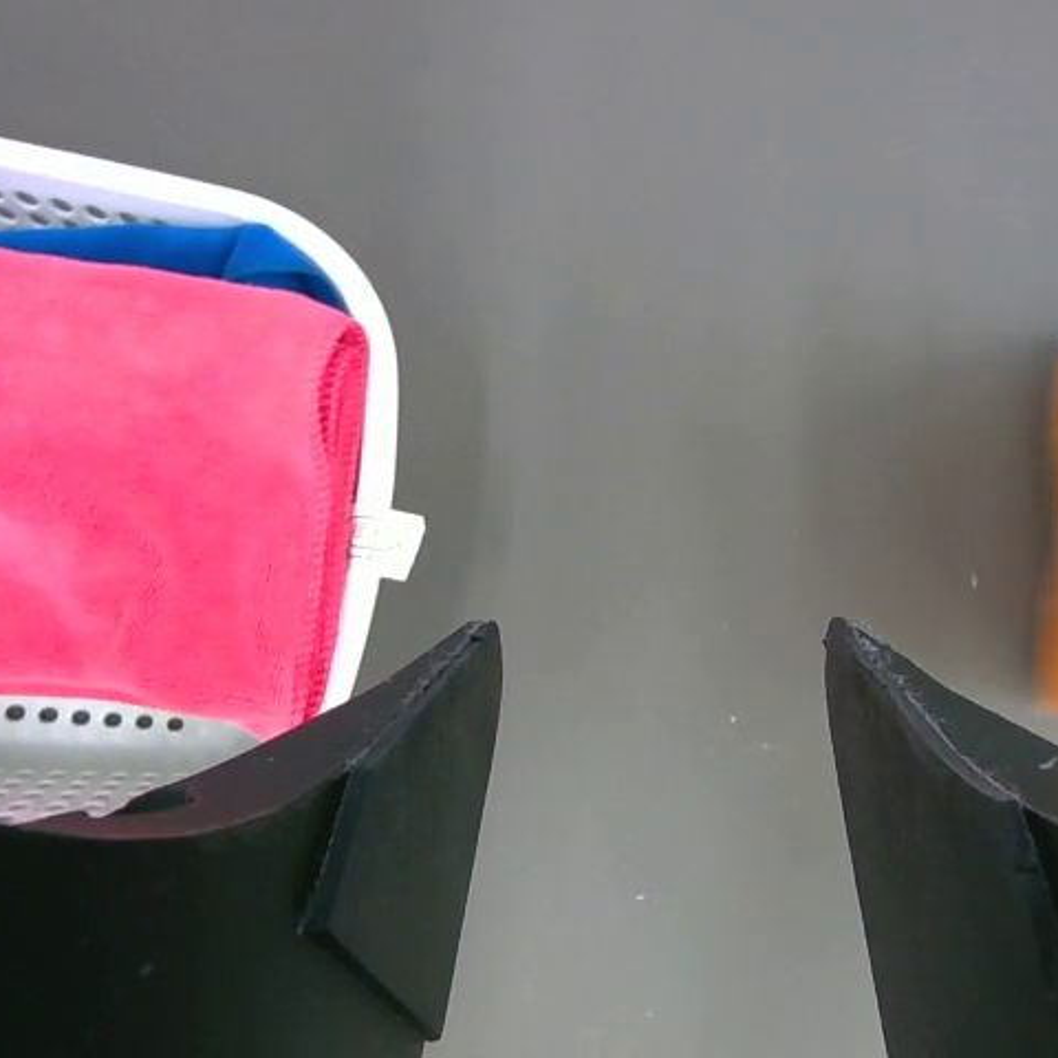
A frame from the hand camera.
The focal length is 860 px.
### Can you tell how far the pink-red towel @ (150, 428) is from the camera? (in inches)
Estimated at 11.3 in.

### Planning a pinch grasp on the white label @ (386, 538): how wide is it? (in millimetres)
Probably around 22 mm.

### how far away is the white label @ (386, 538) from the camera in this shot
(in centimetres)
Roughly 30.8 cm from the viewpoint.

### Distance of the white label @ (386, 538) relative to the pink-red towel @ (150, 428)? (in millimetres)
Somewhere around 85 mm.

